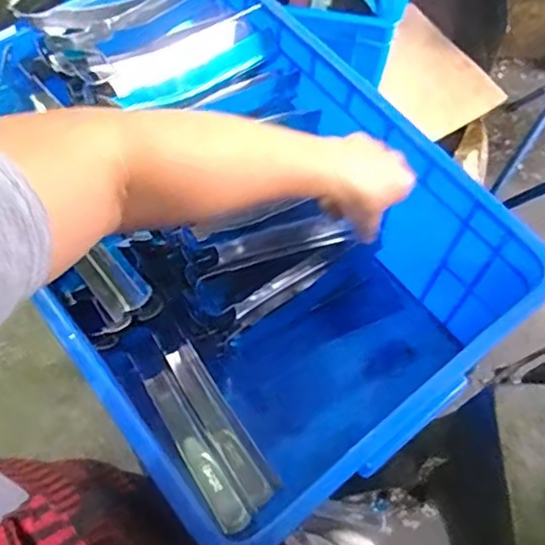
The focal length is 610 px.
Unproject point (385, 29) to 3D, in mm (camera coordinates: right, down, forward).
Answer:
(148, -318, 794)

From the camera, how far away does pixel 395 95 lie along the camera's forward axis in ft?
3.01

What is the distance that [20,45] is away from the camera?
59.0 cm

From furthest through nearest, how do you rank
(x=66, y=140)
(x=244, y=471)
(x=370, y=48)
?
1. (x=370, y=48)
2. (x=244, y=471)
3. (x=66, y=140)

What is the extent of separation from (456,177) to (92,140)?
341 millimetres

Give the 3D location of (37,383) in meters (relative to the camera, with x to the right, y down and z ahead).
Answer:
(-0.482, 0.227, 1.252)

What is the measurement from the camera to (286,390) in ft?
2.11

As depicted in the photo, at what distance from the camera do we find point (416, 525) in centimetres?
118.0

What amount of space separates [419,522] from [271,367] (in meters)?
0.71

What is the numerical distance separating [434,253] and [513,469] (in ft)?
0.86

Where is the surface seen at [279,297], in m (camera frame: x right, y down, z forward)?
(0.007, 0.027, 0.649)

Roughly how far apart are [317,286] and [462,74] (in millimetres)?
536

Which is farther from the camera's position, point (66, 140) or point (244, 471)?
point (244, 471)

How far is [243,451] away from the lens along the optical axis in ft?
2.00

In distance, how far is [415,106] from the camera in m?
0.92

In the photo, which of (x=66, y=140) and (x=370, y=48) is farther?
(x=370, y=48)

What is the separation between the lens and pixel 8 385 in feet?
4.07

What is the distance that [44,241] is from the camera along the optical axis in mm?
256

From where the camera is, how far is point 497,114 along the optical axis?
1.62 metres

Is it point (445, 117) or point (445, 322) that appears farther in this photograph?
point (445, 117)

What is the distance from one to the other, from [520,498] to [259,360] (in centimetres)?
28.6

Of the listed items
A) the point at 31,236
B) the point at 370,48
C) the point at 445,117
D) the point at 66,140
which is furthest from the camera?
the point at 445,117

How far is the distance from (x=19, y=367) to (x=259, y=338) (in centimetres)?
79.1
